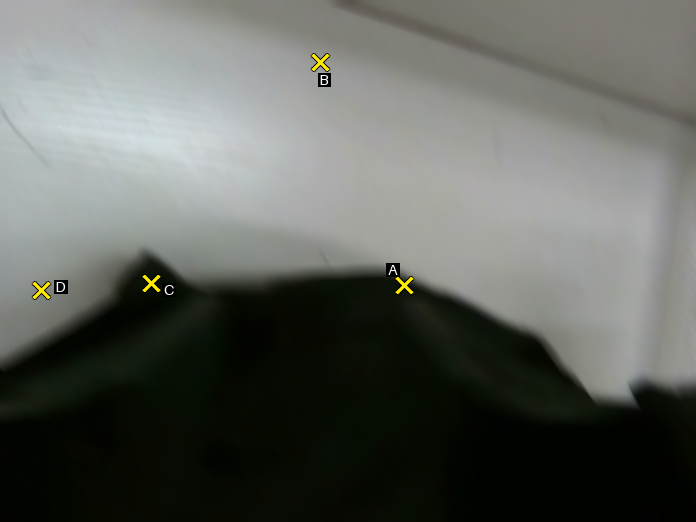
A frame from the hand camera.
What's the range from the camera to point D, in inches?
10.0
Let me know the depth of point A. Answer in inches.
14.1
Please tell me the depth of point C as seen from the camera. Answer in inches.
10.8
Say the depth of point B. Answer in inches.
12.5
